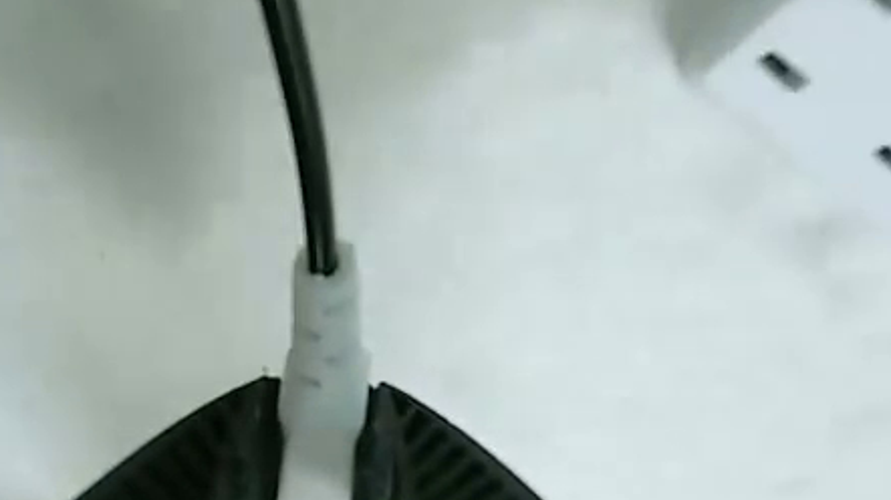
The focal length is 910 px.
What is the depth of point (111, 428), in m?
0.204
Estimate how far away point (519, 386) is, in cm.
18.3
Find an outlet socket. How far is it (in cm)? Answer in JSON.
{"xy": [851, 3], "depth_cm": 10.3}
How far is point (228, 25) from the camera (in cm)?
13.8
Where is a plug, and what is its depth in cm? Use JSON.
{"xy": [325, 337], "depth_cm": 12.3}
